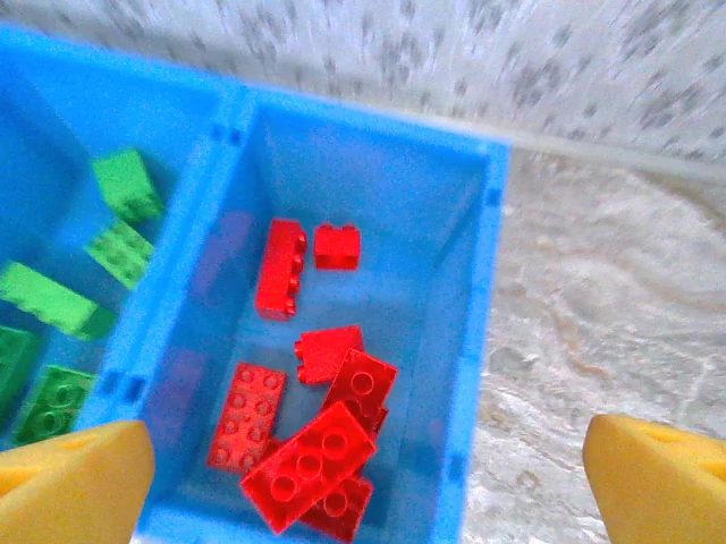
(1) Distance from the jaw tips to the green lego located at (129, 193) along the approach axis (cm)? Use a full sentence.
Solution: The along-axis distance from the fingertips to the green lego located at (129, 193) works out to 22.8 centimeters.
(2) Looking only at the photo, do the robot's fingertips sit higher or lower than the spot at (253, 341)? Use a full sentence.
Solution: In the photo, the robot's fingertips appear lower than the spot at (253, 341).
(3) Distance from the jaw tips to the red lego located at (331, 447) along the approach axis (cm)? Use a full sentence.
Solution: The along-axis distance from the fingertips to the red lego located at (331, 447) works out to 9.7 centimeters.
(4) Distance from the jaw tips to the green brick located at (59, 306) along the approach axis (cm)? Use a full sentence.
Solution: The along-axis distance from the fingertips to the green brick located at (59, 306) works out to 16.8 centimeters.
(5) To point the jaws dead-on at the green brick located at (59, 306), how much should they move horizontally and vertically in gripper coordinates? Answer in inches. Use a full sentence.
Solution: The alignment correction needed for the green brick located at (59, 306) in the end effector's frame is 7.5 inches left and 2.5 inches down.
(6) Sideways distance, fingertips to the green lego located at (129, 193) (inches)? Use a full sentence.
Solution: In the left-right direction, the green lego located at (129, 193) is displaced from the claw by 6.4 inches left.
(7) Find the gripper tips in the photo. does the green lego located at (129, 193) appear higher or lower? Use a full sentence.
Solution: The green lego located at (129, 193) is higher in the photo.
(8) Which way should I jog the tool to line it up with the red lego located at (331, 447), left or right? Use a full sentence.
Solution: To bring the tool in line with the red lego located at (331, 447), nudge it left.
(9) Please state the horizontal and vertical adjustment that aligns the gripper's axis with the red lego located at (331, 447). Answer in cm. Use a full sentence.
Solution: The in-plane displacement from the gripper axis to the red lego located at (331, 447) amounts to 1.7 centimeters left and 10.5 centimeters down.
